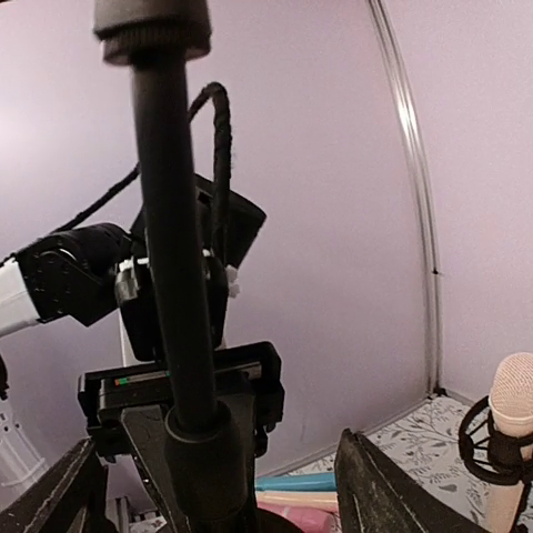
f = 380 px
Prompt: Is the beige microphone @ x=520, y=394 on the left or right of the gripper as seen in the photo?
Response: Right.

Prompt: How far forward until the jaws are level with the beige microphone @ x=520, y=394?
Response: Approximately 6.8 centimetres.

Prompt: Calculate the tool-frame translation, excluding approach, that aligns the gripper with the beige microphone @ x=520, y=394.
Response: Right 20.5 centimetres, down 7.2 centimetres.

